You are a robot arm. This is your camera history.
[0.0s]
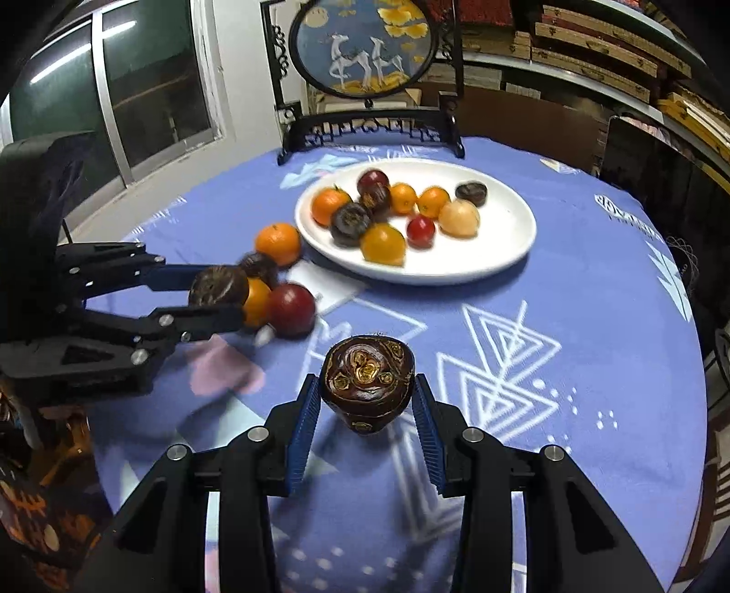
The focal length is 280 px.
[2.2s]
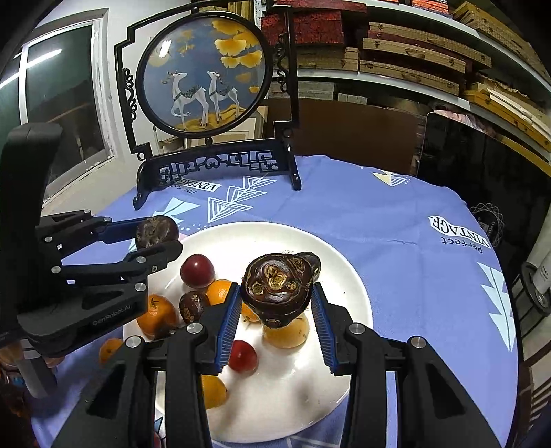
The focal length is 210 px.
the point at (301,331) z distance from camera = 170 millimetres
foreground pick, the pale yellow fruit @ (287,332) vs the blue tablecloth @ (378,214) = the pale yellow fruit
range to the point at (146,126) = 1086 millimetres
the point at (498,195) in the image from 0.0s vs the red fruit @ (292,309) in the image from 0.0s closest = the red fruit @ (292,309) in the image from 0.0s
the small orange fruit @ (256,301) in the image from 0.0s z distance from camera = 199 millimetres
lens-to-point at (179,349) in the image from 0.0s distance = 203 millimetres
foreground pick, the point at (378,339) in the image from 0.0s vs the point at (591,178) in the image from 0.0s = the point at (378,339) in the image from 0.0s
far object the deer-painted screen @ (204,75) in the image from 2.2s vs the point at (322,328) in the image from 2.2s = the deer-painted screen @ (204,75) in the image from 2.2s
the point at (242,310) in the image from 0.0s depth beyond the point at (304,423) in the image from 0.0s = 64 millimetres
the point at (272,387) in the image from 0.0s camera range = 178 millimetres
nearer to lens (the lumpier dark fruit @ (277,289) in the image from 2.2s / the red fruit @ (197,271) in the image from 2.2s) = the lumpier dark fruit
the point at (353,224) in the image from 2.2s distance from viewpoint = 332 millimetres
